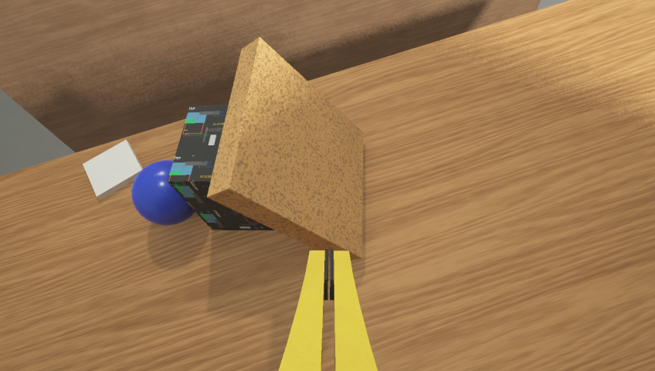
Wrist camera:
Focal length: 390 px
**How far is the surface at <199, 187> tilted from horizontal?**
Roughly 90°

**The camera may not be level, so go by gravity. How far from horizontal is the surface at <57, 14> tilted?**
Roughly 90°

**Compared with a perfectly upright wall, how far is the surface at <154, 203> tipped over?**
Roughly 42°

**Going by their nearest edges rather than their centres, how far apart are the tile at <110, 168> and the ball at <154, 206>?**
Roughly 0.04 meters

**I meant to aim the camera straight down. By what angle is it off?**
Roughly 30°

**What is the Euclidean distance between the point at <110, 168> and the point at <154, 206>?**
Roughly 0.13 meters

